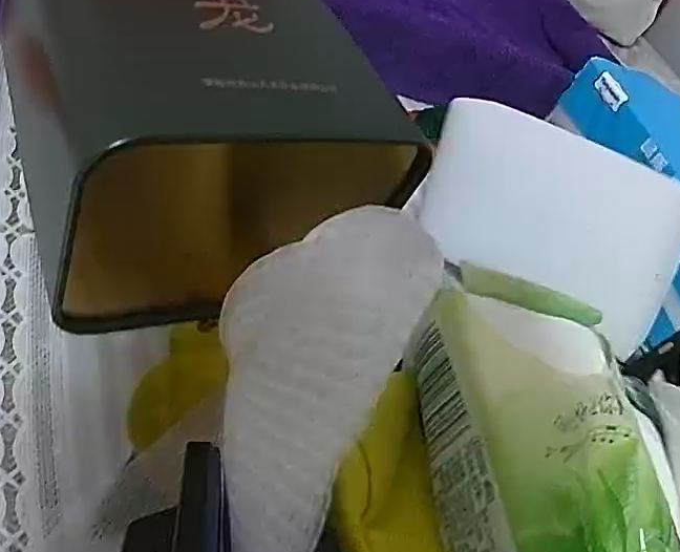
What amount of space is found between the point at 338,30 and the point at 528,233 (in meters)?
0.077

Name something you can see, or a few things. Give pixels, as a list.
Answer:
- white mesh cloth (319, 325)

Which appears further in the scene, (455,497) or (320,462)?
(455,497)

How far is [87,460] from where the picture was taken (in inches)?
4.91

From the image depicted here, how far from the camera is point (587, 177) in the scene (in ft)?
0.569

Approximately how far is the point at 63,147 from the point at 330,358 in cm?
6.3

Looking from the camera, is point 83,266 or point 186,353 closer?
point 83,266

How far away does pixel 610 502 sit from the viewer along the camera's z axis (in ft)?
0.351

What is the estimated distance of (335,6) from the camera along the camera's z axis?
0.233m

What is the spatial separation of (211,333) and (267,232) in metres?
0.033

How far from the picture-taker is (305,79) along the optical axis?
0.432 ft

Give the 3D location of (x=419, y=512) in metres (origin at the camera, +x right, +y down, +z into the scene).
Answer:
(0.016, 0.045, 0.117)

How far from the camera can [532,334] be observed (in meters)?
0.134

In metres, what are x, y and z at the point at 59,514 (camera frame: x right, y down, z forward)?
(-0.055, 0.048, 0.114)

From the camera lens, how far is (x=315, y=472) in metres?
0.087

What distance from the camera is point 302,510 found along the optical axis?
0.085 m

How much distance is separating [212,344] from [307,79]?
0.068 m

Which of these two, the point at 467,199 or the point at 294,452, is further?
the point at 467,199
